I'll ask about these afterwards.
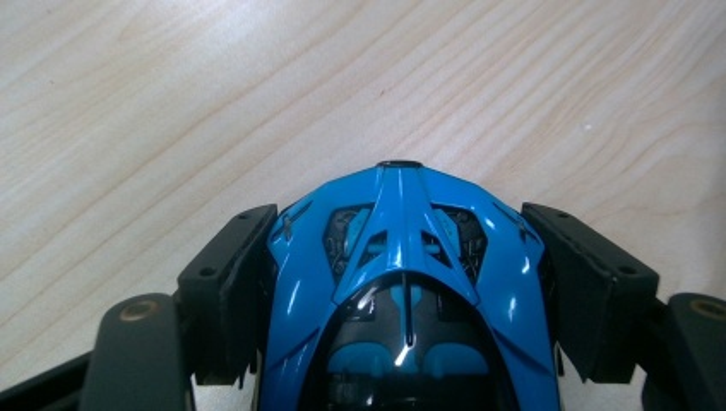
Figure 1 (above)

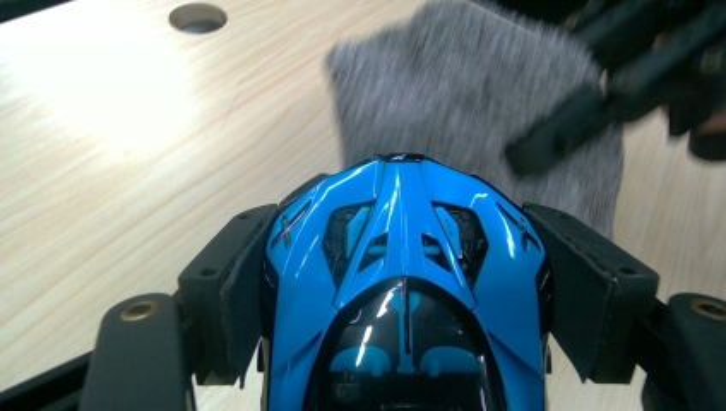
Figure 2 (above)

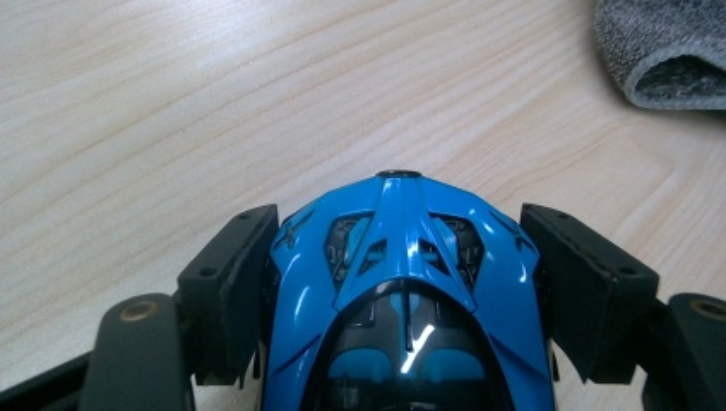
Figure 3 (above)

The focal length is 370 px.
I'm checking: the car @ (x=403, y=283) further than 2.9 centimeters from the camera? yes
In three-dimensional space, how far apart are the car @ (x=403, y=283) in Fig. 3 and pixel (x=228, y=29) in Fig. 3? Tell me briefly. ~13.7 centimeters
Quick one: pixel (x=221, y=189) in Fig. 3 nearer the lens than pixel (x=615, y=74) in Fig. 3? yes
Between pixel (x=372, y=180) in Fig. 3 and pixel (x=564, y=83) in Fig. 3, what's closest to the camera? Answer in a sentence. Pixel (x=372, y=180) in Fig. 3 is closest.
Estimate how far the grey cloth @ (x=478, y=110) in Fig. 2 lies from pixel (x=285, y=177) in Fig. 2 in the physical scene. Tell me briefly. Best guess: 15.1 centimeters.
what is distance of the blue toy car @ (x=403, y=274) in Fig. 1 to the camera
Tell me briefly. 7.1 centimeters.
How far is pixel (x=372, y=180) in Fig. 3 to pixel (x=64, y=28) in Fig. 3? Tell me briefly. Best guess: 14.7 centimeters.
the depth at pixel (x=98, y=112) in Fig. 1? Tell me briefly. Roughly 12.8 centimeters from the viewpoint.
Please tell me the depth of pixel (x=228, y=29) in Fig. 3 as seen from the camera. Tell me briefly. 15.4 centimeters.
